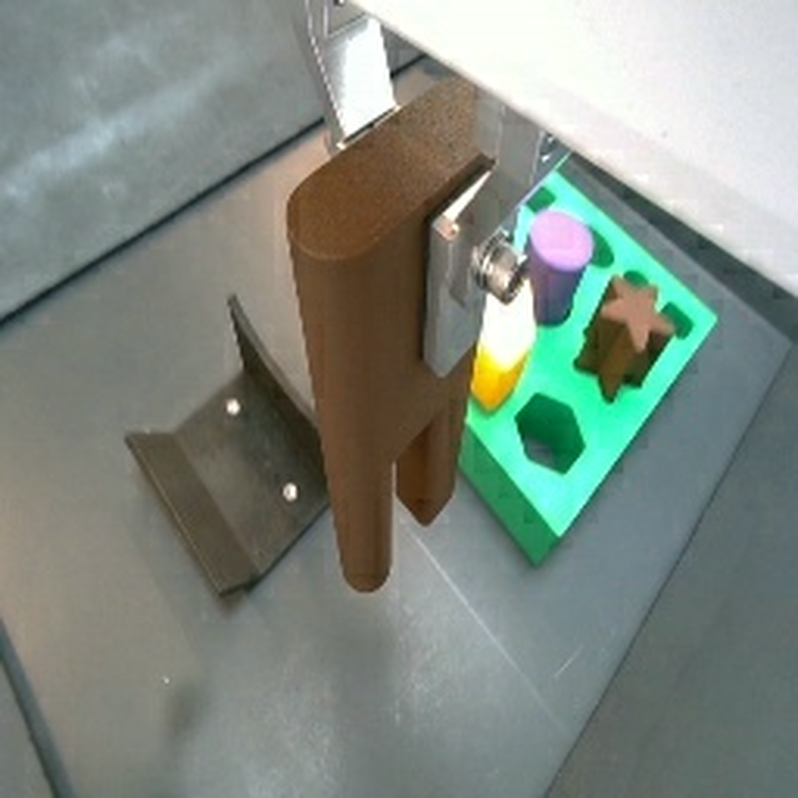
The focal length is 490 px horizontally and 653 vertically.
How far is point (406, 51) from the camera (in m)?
0.623
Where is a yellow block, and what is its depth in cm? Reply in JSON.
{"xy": [509, 331], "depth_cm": 33.1}
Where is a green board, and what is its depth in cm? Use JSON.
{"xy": [500, 453], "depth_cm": 35.0}
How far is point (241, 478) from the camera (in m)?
0.376
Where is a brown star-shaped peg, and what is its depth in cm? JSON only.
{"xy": [624, 338], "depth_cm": 34.5}
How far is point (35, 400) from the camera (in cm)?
39.9
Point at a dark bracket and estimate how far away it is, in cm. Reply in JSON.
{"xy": [241, 481], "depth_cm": 37.5}
